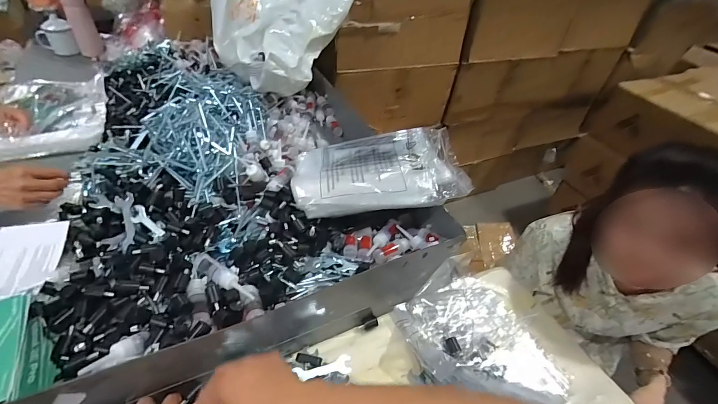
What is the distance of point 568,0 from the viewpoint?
1.43m

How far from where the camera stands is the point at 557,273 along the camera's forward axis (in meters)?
0.74

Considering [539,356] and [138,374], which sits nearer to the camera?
[138,374]

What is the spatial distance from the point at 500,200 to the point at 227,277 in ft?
5.92

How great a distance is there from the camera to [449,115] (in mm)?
1490

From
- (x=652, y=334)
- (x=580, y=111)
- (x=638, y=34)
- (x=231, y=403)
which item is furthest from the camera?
(x=580, y=111)

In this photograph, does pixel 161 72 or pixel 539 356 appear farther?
pixel 161 72

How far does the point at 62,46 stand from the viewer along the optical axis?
1155mm

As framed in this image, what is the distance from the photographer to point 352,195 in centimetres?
61.0

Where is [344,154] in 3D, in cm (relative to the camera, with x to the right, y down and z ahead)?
(-3.0, -9.9, 72.1)

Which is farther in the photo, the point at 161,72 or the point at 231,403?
the point at 161,72

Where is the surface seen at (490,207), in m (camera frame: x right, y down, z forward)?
(0.745, 0.033, 1.945)

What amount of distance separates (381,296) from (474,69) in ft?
3.65

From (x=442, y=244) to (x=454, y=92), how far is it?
102.9cm

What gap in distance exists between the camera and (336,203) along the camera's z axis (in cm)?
60.7

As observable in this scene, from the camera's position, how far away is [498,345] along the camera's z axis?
579 mm

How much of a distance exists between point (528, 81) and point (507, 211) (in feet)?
2.07

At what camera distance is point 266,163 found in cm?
72.6

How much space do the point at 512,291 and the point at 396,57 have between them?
894 mm

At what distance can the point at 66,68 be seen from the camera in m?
1.17

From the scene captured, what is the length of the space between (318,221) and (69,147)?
604 mm

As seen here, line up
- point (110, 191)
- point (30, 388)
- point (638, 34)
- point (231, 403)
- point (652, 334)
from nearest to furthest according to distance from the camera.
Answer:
point (231, 403), point (30, 388), point (110, 191), point (652, 334), point (638, 34)

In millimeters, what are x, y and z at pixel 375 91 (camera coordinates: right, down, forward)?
(60, -399, 1243)
